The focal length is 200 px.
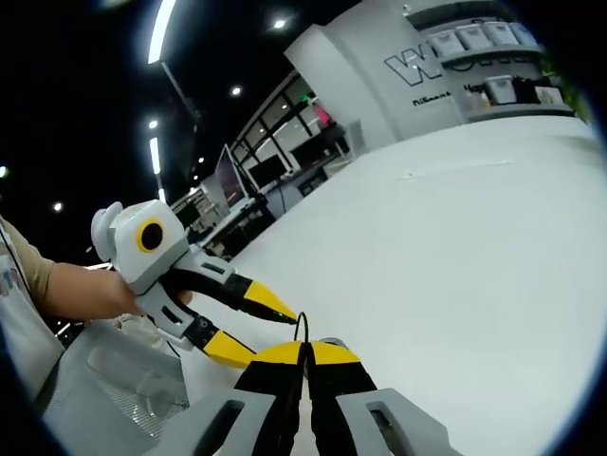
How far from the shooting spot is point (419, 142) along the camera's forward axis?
0.651 m

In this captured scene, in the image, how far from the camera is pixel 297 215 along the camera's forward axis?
2.107ft

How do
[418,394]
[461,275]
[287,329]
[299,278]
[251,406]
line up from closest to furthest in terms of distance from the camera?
[251,406]
[418,394]
[461,275]
[287,329]
[299,278]

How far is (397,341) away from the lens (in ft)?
0.441

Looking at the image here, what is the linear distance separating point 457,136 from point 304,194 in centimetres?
171.8

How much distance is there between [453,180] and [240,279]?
0.375 m

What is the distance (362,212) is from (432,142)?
1.622 ft

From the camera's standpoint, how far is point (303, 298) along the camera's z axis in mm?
255

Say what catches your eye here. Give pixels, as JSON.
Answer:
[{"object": "large wall lettering", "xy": [410, 66]}]

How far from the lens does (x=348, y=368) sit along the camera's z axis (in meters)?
0.072

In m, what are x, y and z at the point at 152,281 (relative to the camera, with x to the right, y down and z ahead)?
(-0.134, 0.035, 0.134)

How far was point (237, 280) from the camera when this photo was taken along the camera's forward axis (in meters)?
0.164

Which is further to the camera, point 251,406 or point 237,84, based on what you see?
point 237,84

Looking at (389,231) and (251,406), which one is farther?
(389,231)

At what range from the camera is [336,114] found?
1.935 metres

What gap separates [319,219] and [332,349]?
16.00 inches

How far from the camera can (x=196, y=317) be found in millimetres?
129

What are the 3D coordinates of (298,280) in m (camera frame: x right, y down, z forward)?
(-0.012, 0.060, 0.300)
